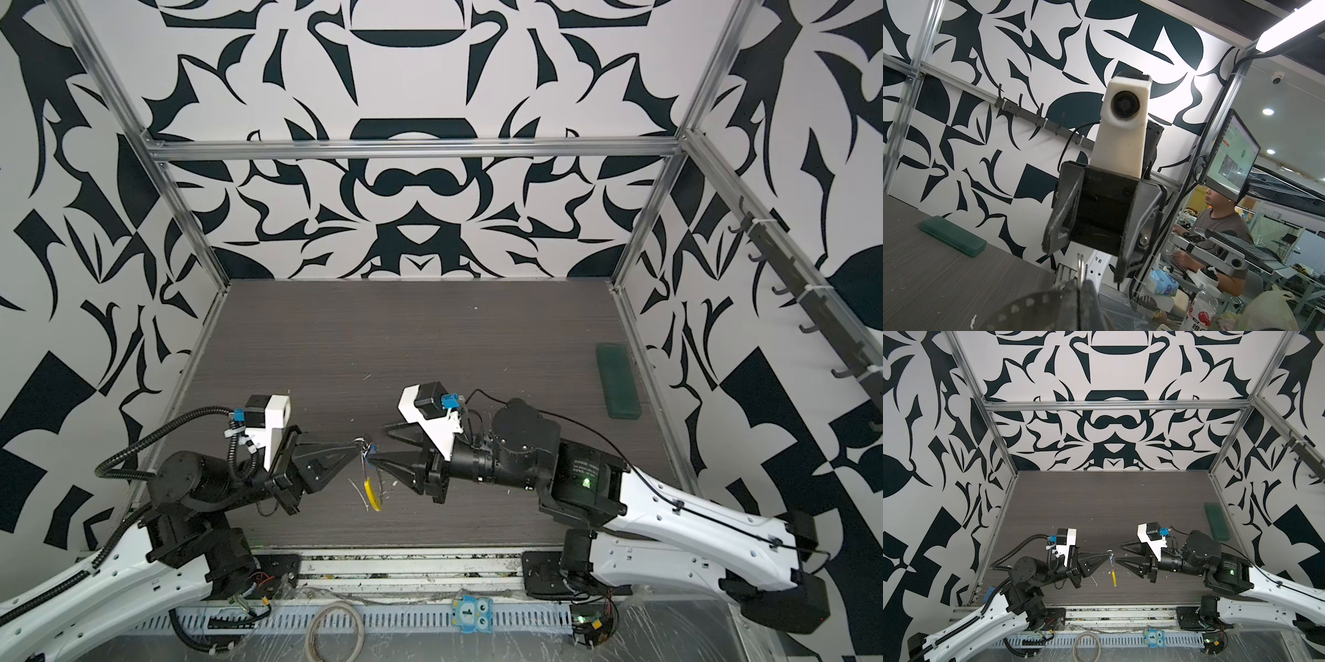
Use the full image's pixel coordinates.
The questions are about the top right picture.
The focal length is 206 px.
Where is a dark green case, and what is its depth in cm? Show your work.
Location: (952, 235)
Opposite edges: (924, 220), (982, 251)
Span in pixels = sqrt((982 - 924)^2 + (251 - 220)^2) = 66 px
Actual span ≈ 20.5 cm
Depth = focal length * actual span / span in pixels = 206 * 20.5 / 66 = 64.0 cm
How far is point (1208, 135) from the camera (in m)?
0.700
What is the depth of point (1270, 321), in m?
1.008
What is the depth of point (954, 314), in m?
0.444
